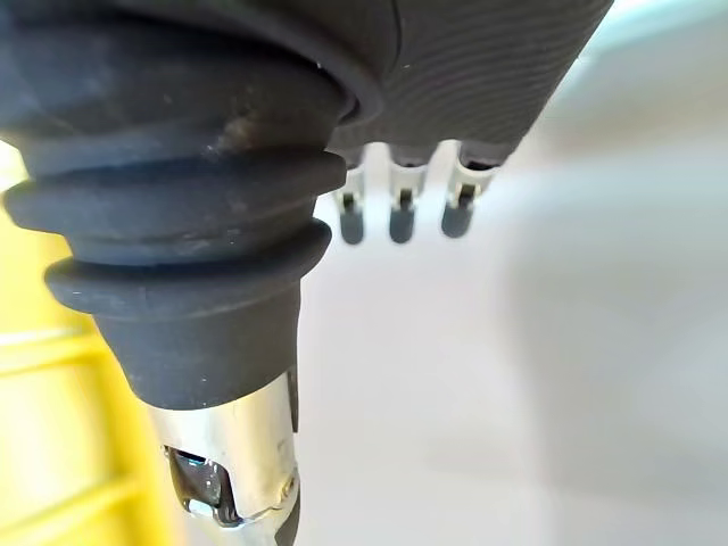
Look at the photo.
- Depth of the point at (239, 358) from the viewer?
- About 64 mm.
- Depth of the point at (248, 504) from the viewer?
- About 79 mm.
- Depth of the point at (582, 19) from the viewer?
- About 62 mm.
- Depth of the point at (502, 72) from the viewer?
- About 68 mm.
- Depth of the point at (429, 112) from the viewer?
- About 80 mm.
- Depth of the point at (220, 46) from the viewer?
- About 40 mm.
